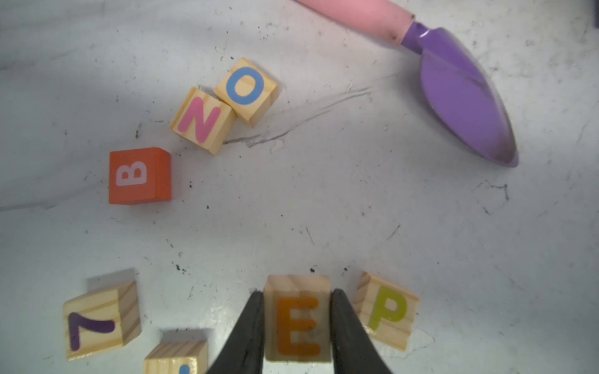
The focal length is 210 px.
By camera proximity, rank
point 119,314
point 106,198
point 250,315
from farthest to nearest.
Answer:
point 106,198 > point 119,314 > point 250,315

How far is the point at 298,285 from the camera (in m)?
0.094

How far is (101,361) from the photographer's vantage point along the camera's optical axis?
0.410 feet

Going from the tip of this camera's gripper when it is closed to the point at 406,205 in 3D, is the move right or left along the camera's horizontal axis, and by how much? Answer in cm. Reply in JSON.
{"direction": "right", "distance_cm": 7.4}

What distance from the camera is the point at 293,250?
0.136m

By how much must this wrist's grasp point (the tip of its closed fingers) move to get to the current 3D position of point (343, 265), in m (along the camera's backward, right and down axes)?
(-0.040, 0.030, -0.001)

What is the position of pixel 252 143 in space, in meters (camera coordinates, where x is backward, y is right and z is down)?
(-0.145, -0.030, -0.026)

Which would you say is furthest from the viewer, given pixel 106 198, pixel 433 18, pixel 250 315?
pixel 433 18

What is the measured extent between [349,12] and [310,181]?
111 mm

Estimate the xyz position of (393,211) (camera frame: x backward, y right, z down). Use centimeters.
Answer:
(-14.1, 6.5, 1.7)

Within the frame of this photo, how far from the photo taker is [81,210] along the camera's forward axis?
0.136 meters

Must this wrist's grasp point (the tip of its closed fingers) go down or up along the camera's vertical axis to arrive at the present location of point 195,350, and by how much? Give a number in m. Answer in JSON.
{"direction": "down", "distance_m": 0.037}

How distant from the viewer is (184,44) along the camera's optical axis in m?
0.154

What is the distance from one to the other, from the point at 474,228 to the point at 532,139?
0.076m

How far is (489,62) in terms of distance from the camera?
0.515 feet

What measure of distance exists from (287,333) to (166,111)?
0.149m

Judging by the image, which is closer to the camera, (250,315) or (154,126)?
(250,315)

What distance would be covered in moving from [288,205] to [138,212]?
0.319 feet

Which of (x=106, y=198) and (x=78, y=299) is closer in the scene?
(x=78, y=299)

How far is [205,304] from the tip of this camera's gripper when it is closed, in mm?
69

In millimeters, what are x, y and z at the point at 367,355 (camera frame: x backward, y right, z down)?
(-61, 21, 47)

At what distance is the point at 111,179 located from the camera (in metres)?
0.125

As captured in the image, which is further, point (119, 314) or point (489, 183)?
point (489, 183)

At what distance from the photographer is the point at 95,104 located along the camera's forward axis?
14.6 cm

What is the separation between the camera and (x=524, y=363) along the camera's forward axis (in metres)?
0.131

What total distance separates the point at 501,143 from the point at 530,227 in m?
0.059

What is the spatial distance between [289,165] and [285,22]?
10.2 centimetres
